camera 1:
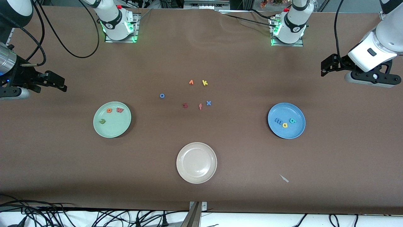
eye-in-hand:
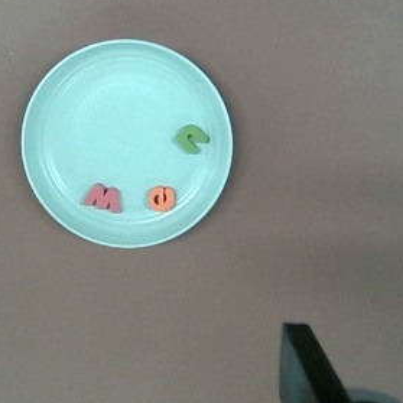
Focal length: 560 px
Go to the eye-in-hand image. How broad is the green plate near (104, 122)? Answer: 0.20 metres
